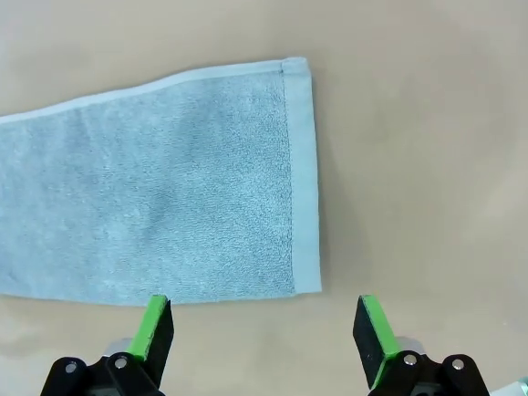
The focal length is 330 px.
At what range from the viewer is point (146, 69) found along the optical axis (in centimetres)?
22.2

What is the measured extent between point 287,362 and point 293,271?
0.308 ft

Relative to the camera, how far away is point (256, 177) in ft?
0.766

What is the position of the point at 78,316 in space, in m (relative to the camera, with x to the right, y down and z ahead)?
(-0.186, 0.117, 0.280)

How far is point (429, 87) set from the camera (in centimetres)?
20.9

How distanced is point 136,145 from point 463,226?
0.262 m

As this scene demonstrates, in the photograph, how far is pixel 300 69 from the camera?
8.40 inches

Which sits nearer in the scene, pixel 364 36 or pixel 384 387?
pixel 384 387

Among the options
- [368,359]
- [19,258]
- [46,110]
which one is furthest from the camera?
[19,258]

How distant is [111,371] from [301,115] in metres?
0.190

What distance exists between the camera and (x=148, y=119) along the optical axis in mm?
229

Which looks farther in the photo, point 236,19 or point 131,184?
point 131,184

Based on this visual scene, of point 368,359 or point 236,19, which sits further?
point 236,19

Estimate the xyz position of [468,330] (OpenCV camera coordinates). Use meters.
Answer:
(0.193, 0.123, 0.251)

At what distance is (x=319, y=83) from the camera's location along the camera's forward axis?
216 millimetres

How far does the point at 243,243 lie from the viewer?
24.6 cm

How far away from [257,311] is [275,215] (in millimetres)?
84

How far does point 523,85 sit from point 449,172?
10.6 cm

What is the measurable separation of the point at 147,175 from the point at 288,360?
198mm

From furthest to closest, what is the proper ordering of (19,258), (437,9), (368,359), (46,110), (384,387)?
(19,258)
(46,110)
(437,9)
(368,359)
(384,387)

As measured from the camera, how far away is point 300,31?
8.19 inches

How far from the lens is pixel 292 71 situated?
21.4cm

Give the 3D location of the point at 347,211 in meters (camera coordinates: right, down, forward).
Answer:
(0.061, 0.009, 0.235)
